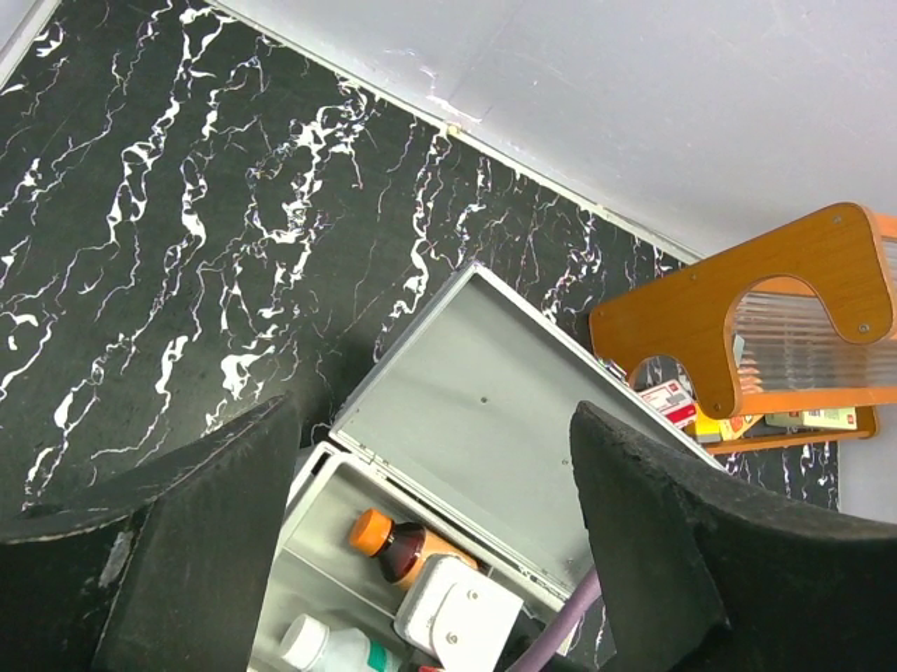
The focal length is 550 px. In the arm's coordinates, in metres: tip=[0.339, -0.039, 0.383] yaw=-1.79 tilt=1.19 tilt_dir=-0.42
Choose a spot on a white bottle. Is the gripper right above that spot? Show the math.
White bottle: at (310, 647)
Where the gripper would land: (247, 467)
Offset right in the image ~ 0.031 m
Offset up in the image ~ -0.114 m
Image right, in the arm's axes = (cos(yaw), sin(yaw)) = (cos(-1.79), sin(-1.79)) = (-0.217, -0.976)
Image up, in the arm's axes = (-sin(yaw), cos(yaw)) = (0.976, -0.217)
Move = offset right * image right + offset up * image up = 0.031 * (-0.217, -0.976) + (-0.114) * (0.976, -0.217) = (-0.118, -0.006) m
New position = tip + move = (0.339, -0.039) + (-0.118, -0.006) = (0.221, -0.045) m
Distance to move = sqrt((-0.118)**2 + (-0.006)**2) = 0.118 m
Lined up (within 0.02 m)? 0.118 >= 0.02, so no
